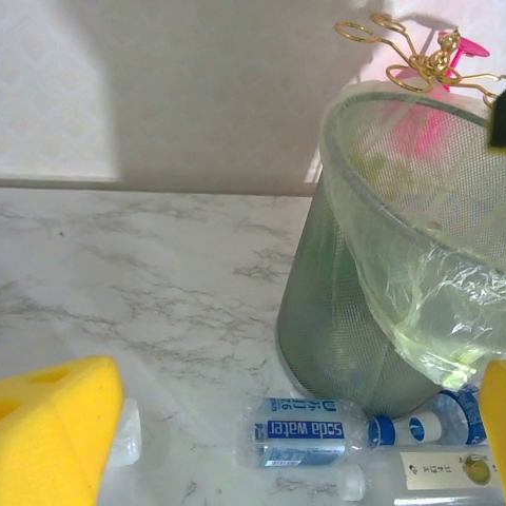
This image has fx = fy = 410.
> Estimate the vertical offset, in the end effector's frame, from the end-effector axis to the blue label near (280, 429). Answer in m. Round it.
It's 0.26 metres down.
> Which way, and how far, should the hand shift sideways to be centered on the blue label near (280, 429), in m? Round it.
Approximately 0.02 metres to the left.
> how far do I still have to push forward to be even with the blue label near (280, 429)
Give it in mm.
Approx. 183 millimetres.
